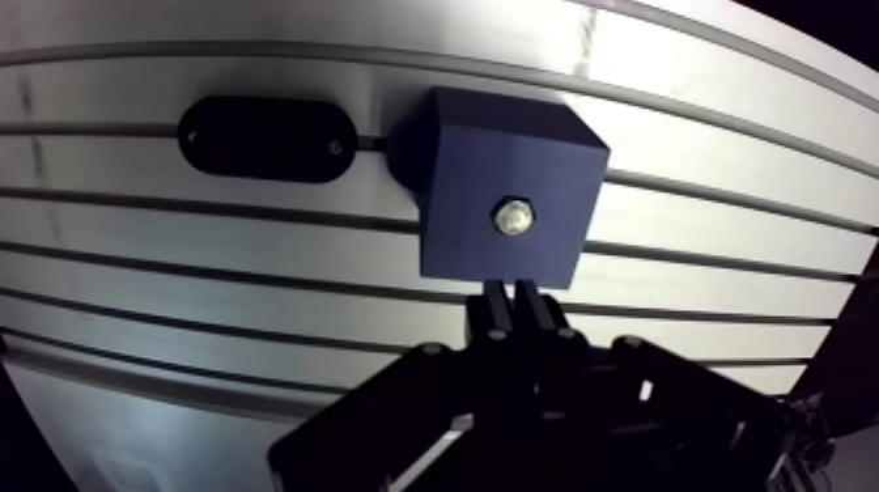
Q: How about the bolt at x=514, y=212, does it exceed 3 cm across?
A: no
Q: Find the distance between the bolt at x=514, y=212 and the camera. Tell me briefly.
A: I'd say 21.7 cm.
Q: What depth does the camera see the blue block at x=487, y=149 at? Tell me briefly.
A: 20.3 cm from the camera.
